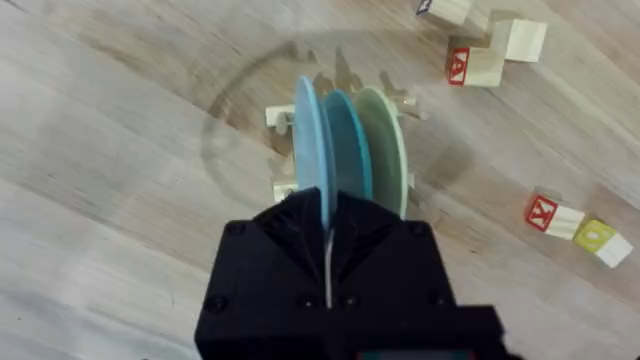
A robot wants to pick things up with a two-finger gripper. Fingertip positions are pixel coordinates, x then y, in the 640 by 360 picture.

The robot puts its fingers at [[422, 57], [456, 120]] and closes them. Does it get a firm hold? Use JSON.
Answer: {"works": false, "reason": "slips"}

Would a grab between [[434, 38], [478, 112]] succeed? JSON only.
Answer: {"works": false, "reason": "slips"}

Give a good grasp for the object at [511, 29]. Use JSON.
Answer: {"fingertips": [[474, 20], [507, 85]]}

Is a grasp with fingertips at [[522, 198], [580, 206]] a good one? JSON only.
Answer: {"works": true}

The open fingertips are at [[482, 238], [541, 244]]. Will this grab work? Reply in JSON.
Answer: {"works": false, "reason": "misses"}

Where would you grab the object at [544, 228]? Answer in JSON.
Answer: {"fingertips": [[523, 229], [571, 199]]}

